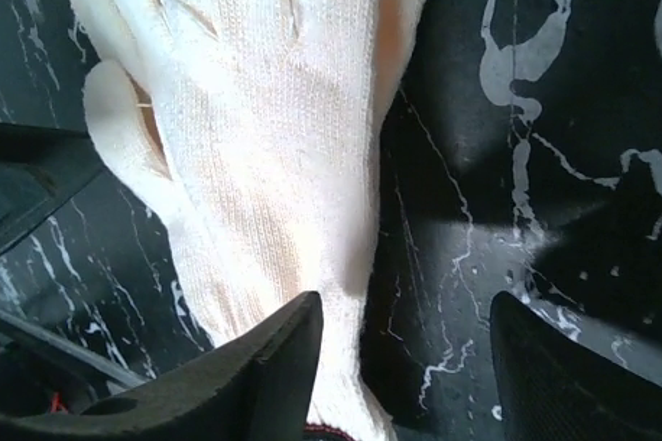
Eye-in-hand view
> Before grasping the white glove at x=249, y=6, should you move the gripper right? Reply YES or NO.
NO
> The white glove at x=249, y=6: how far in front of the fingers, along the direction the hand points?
Something like 5.6 centimeters.
